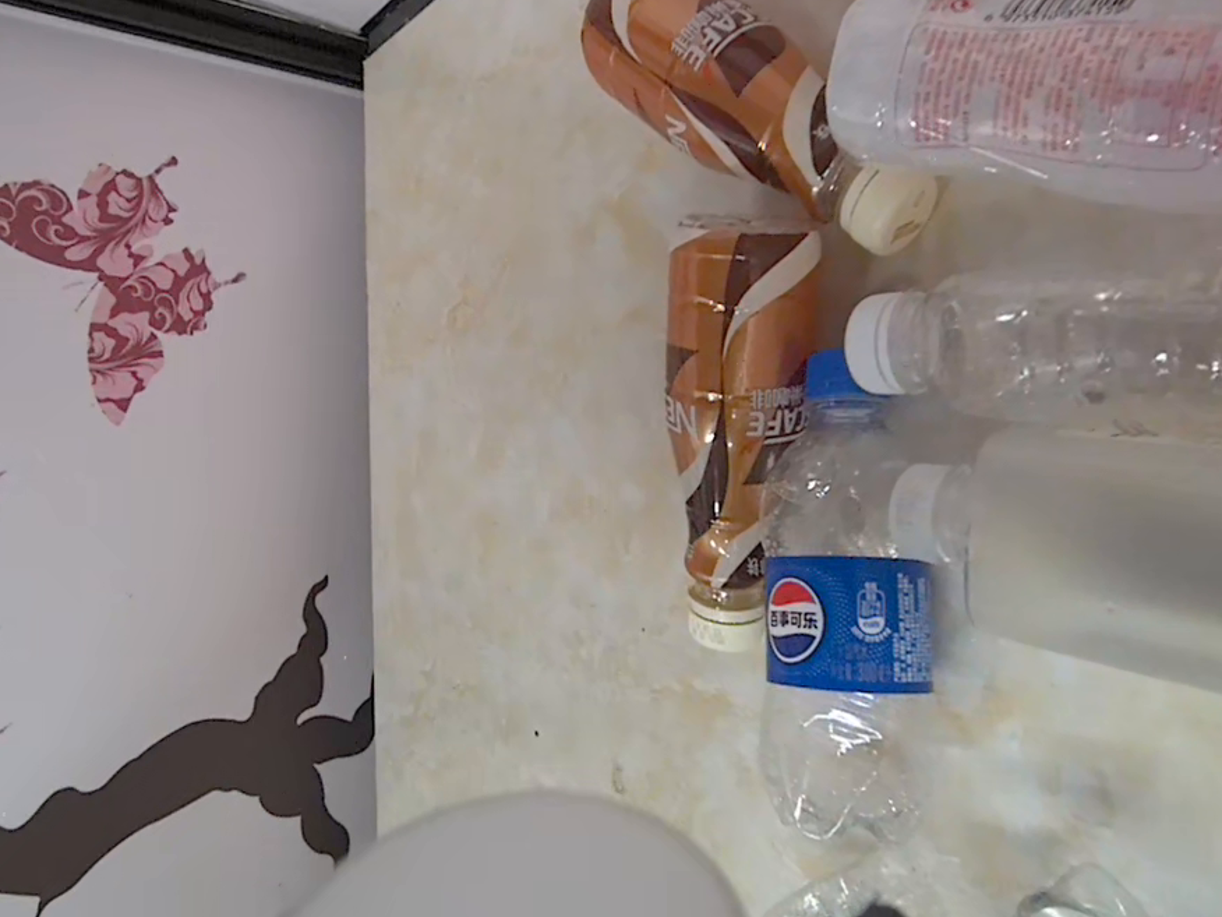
Q: Pushing it away from the image centre, which direction does the Pepsi bottle at [840, 586] go: right or left?
A: Right
Q: If you stood in front of the camera facing into its lens, which hand would be on the side of the Pepsi bottle at [840, 586]: right or left?
A: Left
Q: Scanning upward from the bottom edge of the image, which of the Pepsi bottle at [840, 586] or the white cap at [878, 313] do you hit last?
A: The white cap
